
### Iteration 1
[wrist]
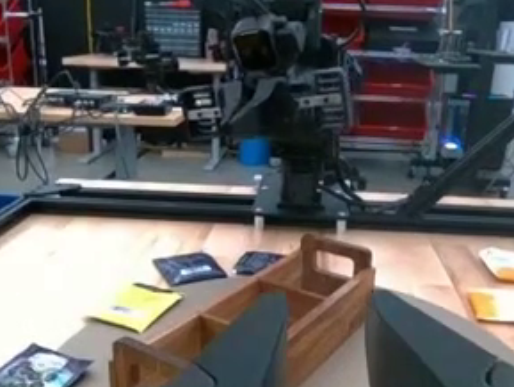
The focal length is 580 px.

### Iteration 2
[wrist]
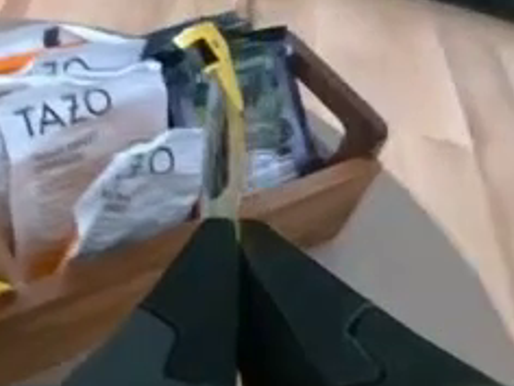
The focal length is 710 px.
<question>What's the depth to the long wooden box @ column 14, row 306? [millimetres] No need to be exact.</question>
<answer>204 mm</answer>
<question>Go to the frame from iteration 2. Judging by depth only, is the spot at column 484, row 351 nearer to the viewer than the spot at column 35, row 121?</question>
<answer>no</answer>
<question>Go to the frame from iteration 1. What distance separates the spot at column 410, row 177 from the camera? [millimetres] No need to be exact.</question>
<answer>3936 mm</answer>
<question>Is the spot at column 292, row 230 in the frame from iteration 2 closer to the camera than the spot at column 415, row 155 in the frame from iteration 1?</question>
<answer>yes</answer>
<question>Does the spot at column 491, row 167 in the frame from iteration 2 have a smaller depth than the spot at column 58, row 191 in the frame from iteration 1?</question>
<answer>yes</answer>
